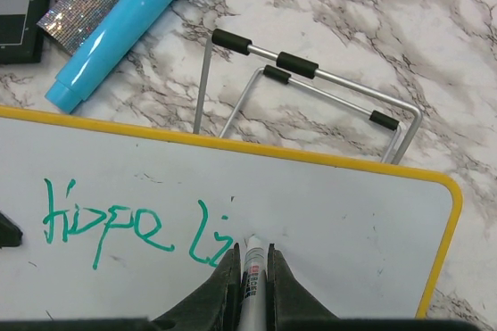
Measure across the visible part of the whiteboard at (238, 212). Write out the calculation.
True span ≈ 26.7 cm
Edge pixels: (4, 212), (459, 212)
Apparent span = 459 - 4 = 455 px
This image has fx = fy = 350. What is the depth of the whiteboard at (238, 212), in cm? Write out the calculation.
Distance = focal length · true span / apparent span = 350 · 26.7 / 455 = 20.5 cm
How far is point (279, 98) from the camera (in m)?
0.344
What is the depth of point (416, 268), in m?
0.214
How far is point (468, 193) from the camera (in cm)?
31.5
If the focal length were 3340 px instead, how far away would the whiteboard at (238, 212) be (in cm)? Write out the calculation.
Distance = focal length · true span / apparent span = 3340 · 26.7 / 455 = 196.0 cm
